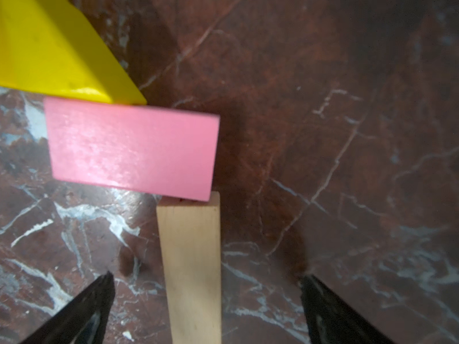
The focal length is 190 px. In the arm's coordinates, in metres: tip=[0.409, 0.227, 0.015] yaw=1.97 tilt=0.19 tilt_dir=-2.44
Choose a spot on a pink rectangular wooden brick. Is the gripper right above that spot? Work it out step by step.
Pink rectangular wooden brick: pixel (140, 148)
Where the gripper would land: (208, 282)
Offset right in the image ≈ -0.024 m
Offset up in the image ≈ 0.063 m
Image right, in the arm's axes = (cos(yaw), sin(yaw)) = (cos(1.97), sin(1.97)) = (-0.389, 0.921)
Image up, in the arm's axes = (-sin(yaw), cos(yaw)) = (-0.921, -0.389)
Move = offset right * image right + offset up * image up = -0.024 * (-0.389, 0.921) + 0.063 * (-0.921, -0.389) = (-0.049, -0.047) m
Target = tip + move = (0.409, 0.227) + (-0.049, -0.047) = (0.360, 0.180) m
Length of the move = sqrt((-0.049)^2 + (-0.047)^2) = 0.068 m
Lined up (within 0.02 m)? 0.068 >= 0.02, so no
